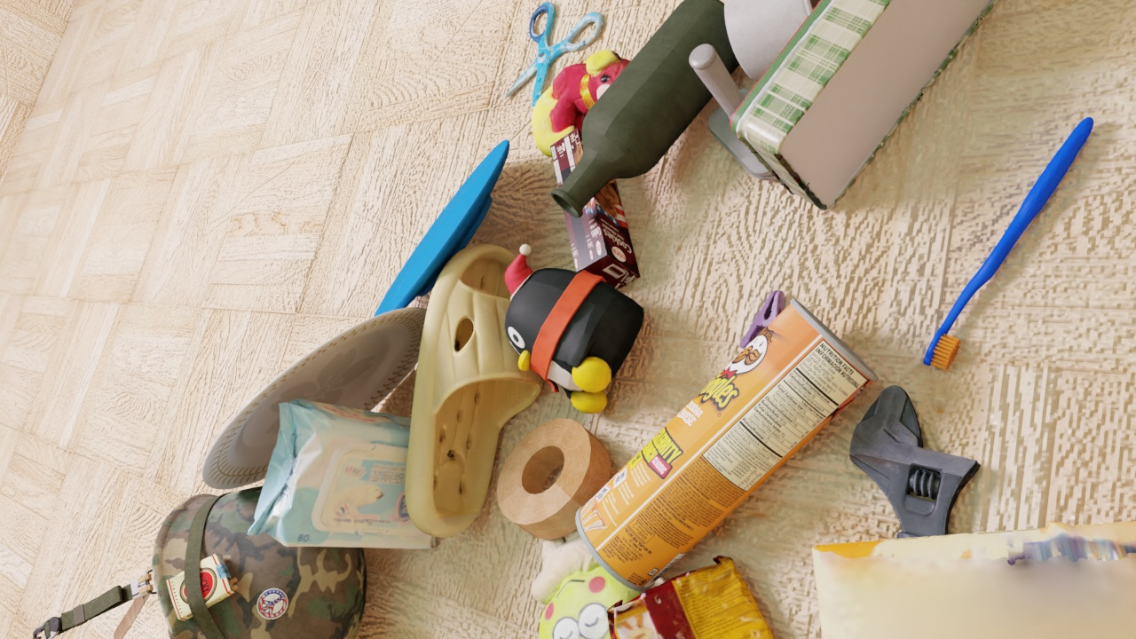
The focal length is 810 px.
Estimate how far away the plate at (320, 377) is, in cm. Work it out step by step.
Opposite edges: (202, 468), (422, 328)
Real size parallel to the image plane ≈ 23.5 cm
Apparent size = sqrt((422 - 202)^2 + (468 - 328)^2) = 261 px
Distance = focal length * real size / apparent size = 810 * 23.5 / 261 = 72.9 cm
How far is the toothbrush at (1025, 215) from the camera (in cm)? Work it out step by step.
Opposite edges: (1083, 119), (931, 366)
Real size parallel to the image plane ≈ 18.2 cm
Apparent size = sqrt((1083 - 931)^2 + (366 - 119)^2) = 290 px
Distance = focal length * real size / apparent size = 810 * 18.2 / 290 = 50.8 cm
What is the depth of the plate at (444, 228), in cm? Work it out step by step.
Opposite edges: (508, 140), (376, 315)
Real size parallel to the image plane ≈ 21.3 cm
Apparent size = sqrt((508 - 376)^2 + (315 - 140)^2) = 219 px
Distance = focal length * real size / apparent size = 810 * 21.3 / 219 = 78.8 cm
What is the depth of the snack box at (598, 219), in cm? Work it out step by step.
Opposite edges: (573, 128), (613, 287)
Real size parallel to the image plane ≈ 14.4 cm
Apparent size = sqrt((613 - 573)^2 + (287 - 128)^2) = 164 px
Distance = focal length * real size / apparent size = 810 * 14.4 / 164 = 71.1 cm
